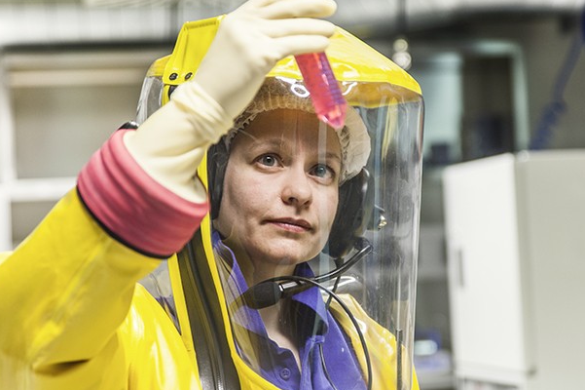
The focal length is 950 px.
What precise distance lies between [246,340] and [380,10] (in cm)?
430

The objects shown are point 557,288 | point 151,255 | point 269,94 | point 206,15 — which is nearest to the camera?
point 151,255

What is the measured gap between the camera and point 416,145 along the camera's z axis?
1.22 meters

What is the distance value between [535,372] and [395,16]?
235 centimetres

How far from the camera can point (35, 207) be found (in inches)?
214

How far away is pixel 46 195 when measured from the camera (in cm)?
518

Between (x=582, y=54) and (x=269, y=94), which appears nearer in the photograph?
(x=269, y=94)

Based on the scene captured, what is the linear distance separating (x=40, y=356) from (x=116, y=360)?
0.10m

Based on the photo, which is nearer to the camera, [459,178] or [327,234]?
[327,234]

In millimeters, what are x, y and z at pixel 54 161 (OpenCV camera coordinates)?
(-1400, -198, 5630)

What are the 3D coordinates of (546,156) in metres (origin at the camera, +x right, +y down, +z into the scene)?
(1.01, -0.15, 3.75)

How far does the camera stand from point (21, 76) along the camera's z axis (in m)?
5.59

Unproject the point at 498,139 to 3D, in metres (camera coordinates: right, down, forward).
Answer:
(1.27, -0.34, 5.84)

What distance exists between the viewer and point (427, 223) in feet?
19.0

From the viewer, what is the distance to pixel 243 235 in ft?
3.71

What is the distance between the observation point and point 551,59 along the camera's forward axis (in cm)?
582

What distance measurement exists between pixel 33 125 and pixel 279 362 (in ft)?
15.6

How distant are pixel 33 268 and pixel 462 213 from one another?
3475 mm

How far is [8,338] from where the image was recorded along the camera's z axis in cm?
89

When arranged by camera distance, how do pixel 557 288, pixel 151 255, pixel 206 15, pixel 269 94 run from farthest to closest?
pixel 206 15 → pixel 557 288 → pixel 269 94 → pixel 151 255

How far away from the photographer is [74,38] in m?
5.10

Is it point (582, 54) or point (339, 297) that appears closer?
point (339, 297)

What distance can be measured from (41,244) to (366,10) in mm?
4500
